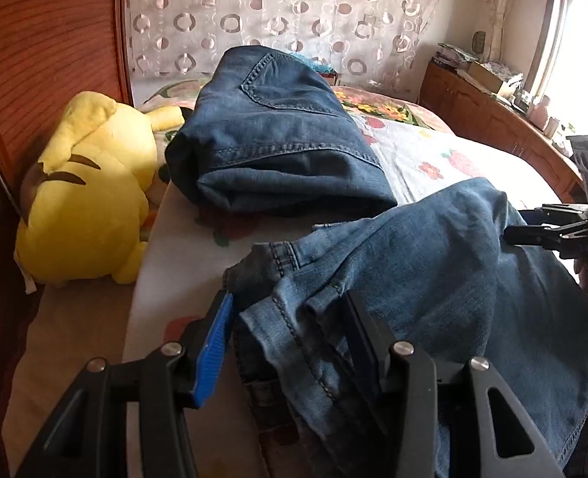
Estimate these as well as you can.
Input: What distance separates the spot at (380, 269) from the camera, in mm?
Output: Roughly 130 millimetres.
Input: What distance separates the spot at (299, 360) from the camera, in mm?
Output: Roughly 100 millimetres.
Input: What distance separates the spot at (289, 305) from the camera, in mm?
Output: Roughly 109 millimetres.
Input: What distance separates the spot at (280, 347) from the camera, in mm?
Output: Roughly 100 millimetres.
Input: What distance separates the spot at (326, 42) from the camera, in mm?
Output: Roughly 1573 millimetres.
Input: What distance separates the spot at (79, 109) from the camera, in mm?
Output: Roughly 305 millimetres.
